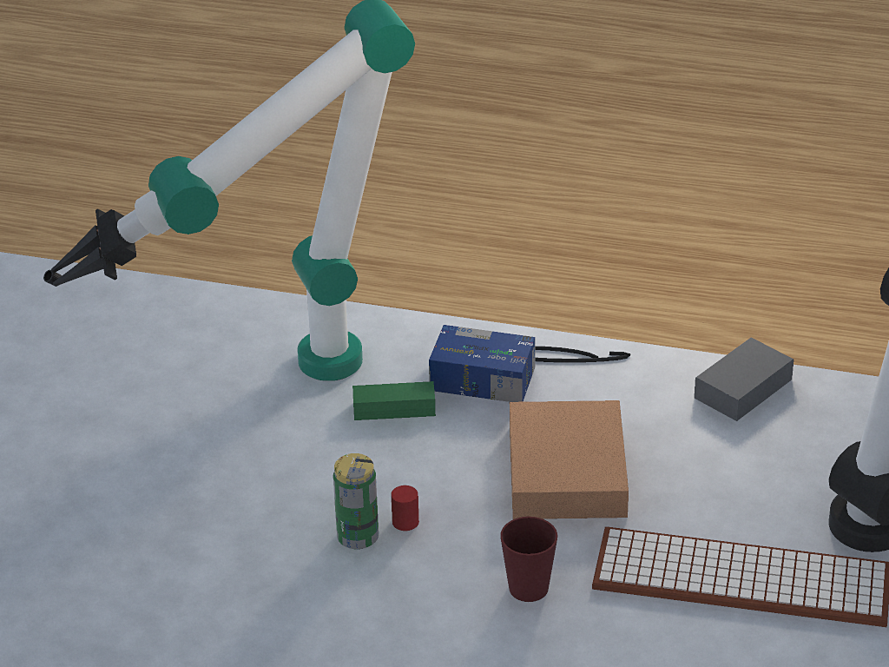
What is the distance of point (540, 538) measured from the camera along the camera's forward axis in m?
3.266

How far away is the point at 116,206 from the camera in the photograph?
5246 mm

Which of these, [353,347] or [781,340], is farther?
[781,340]

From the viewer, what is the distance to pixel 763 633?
3.202 meters

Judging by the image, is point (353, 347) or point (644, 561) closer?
point (644, 561)

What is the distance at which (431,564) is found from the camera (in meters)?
3.333

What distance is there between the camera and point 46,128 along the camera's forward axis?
553.5 centimetres

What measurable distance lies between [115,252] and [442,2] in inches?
111.74

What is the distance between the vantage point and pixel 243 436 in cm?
358.3

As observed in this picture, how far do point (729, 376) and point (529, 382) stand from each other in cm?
33.3

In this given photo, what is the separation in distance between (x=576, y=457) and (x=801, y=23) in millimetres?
2757

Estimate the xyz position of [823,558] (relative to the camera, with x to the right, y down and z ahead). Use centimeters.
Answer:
(56.9, 33.7, 330.2)

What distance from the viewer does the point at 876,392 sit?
3240 mm

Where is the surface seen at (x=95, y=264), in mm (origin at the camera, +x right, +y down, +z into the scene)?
(-534, -106, 3365)

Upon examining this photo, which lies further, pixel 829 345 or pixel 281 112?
pixel 829 345

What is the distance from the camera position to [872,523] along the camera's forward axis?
3328mm

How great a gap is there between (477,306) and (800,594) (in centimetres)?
177.5
